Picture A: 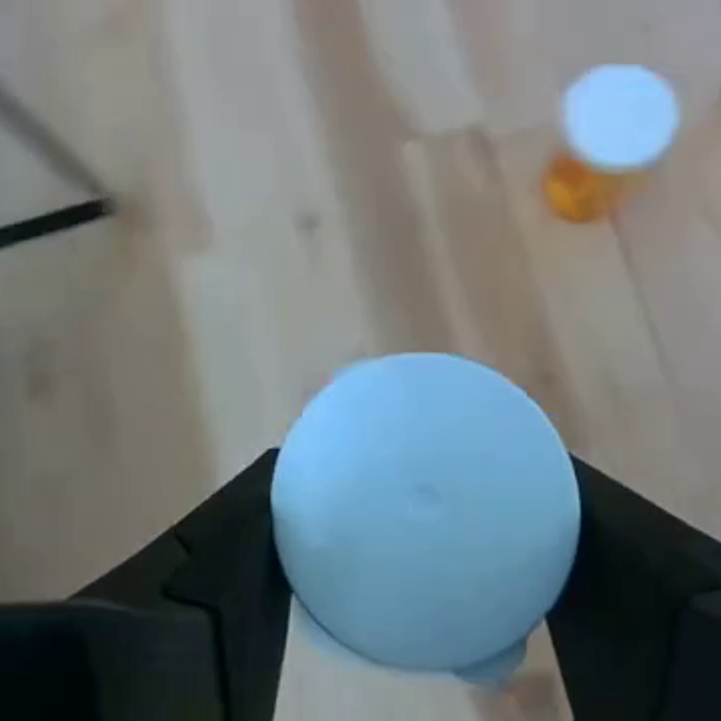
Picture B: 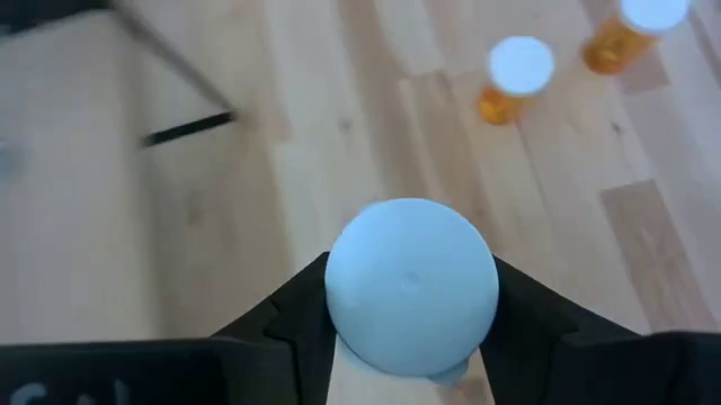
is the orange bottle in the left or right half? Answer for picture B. right
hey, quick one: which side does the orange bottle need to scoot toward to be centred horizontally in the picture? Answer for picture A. left
